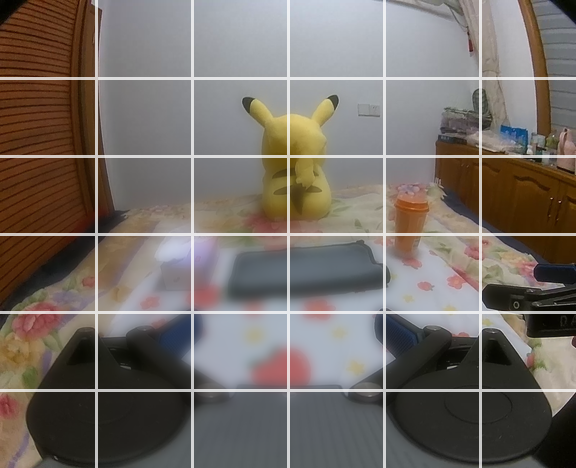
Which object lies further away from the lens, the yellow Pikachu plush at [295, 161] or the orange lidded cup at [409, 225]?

yellow Pikachu plush

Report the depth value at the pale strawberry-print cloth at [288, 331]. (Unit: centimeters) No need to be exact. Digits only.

39

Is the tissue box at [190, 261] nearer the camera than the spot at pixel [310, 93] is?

Yes

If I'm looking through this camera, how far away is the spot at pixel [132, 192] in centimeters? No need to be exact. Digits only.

175

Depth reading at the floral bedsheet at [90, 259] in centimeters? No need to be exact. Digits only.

59

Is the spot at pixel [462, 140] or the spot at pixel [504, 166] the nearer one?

spot at pixel [504, 166]

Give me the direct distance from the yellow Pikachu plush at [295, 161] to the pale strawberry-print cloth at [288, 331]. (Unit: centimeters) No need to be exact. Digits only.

58

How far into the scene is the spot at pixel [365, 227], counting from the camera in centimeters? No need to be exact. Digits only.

80

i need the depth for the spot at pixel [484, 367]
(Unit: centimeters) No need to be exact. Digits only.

6

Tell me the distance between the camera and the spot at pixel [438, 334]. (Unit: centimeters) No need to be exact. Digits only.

9

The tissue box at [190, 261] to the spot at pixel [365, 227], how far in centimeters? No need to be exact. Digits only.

53

